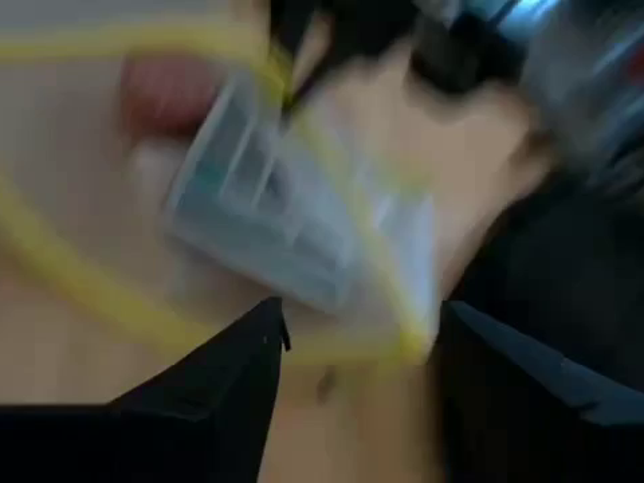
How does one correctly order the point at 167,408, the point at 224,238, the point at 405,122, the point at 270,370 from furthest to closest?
the point at 405,122 > the point at 224,238 > the point at 270,370 > the point at 167,408

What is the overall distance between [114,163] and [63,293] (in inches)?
3.55

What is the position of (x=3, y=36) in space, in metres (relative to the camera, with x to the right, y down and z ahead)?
(-0.204, -0.131, 0.273)

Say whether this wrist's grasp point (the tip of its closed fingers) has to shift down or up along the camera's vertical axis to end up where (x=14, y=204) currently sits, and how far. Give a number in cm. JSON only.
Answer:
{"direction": "up", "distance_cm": 3.9}

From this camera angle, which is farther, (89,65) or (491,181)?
(491,181)

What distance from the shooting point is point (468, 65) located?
0.243m

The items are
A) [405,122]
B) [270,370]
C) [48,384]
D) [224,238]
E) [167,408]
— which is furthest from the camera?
[405,122]

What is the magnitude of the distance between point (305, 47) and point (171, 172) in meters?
0.127

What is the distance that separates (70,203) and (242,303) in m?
0.116

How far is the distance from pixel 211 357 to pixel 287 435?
0.197m

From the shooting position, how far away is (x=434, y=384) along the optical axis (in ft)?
1.062

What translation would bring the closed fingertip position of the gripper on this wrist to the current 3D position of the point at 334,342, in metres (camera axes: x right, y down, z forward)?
(0.000, 0.049, 0.184)

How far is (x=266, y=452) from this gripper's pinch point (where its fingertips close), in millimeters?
165

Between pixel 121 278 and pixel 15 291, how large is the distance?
0.050 m

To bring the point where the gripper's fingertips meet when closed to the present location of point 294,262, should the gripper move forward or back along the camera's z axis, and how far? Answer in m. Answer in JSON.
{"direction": "forward", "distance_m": 0.171}

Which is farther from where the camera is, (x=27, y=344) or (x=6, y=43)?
(x=6, y=43)

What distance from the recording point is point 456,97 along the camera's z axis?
249 mm

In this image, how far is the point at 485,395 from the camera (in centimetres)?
8.1

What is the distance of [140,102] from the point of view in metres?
0.280

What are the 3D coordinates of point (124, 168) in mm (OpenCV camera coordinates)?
(-126, -47, 275)

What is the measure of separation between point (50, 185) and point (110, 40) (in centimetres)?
13.2

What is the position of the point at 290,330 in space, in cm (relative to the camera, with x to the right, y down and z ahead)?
(-2.0, 5.7, 28.0)

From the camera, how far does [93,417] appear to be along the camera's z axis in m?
0.035

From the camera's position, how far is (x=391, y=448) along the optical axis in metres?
0.278

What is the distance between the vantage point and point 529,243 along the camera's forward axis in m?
0.401

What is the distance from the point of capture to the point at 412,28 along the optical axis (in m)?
0.221

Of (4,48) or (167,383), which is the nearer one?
(167,383)
